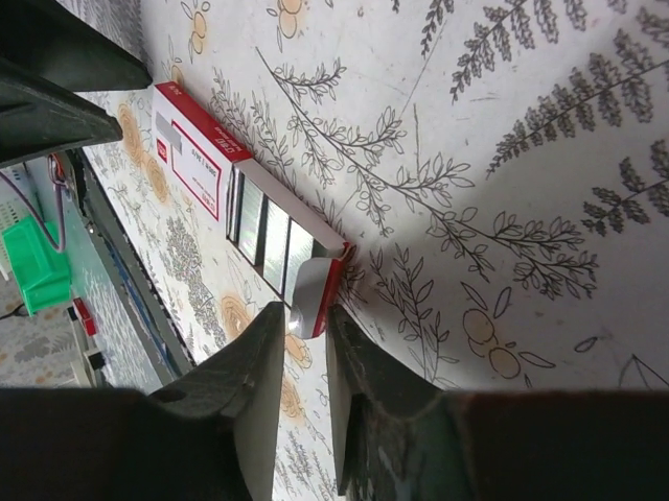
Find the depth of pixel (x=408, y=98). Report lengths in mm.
approximately 110 mm
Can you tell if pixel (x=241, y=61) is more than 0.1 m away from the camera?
yes
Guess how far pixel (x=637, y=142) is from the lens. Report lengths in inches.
approximately 3.1 in
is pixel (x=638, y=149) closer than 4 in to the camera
yes
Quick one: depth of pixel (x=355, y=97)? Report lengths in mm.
approximately 122 mm
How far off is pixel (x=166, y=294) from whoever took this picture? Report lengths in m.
approximately 0.333 m
